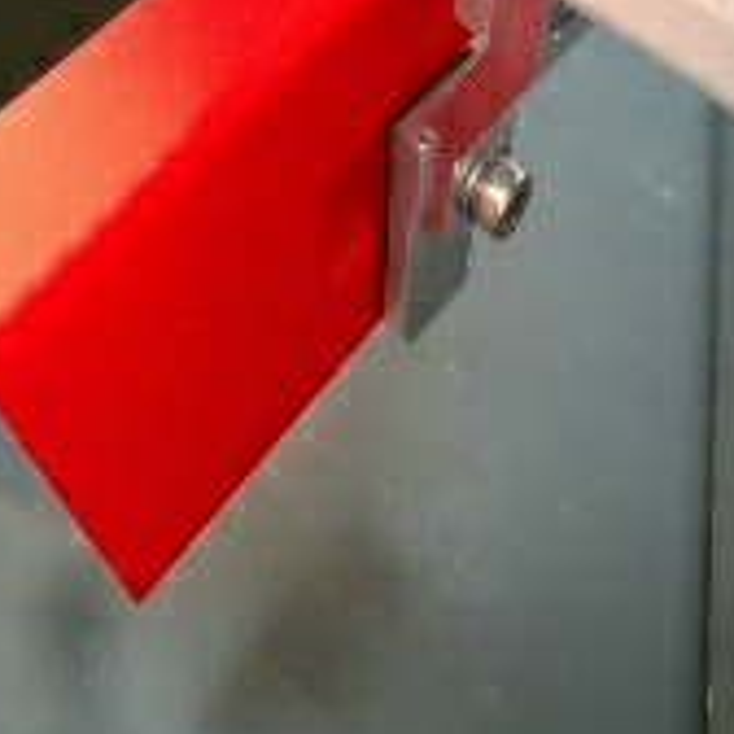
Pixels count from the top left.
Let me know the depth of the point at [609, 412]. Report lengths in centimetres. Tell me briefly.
The point at [609, 412] lies at roughly 24.3 cm from the camera.
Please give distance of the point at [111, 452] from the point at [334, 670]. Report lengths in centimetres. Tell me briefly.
The estimated distance from the point at [334, 670] to the point at [111, 452] is 12.1 cm.
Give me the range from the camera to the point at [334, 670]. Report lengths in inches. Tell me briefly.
The range from the camera to the point at [334, 670] is 8.0 in.
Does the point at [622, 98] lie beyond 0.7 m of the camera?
no
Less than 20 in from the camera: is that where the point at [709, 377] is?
yes
